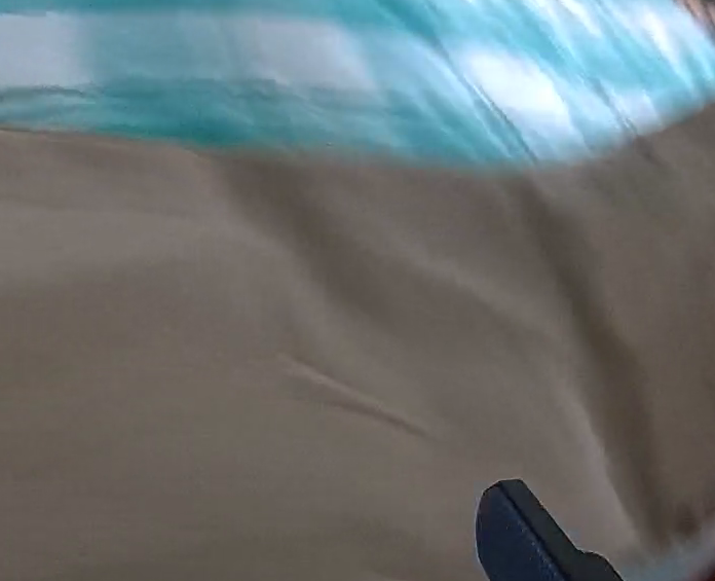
Question: distance from camera to the point at 700,567?
Answer: 327 millimetres

Question: Which sits in front relative to the camera, the point at 171,341 or the point at 223,99?
Answer: the point at 171,341

Question: Give me the range from the camera to the point at 548,502.
Answer: 223 millimetres

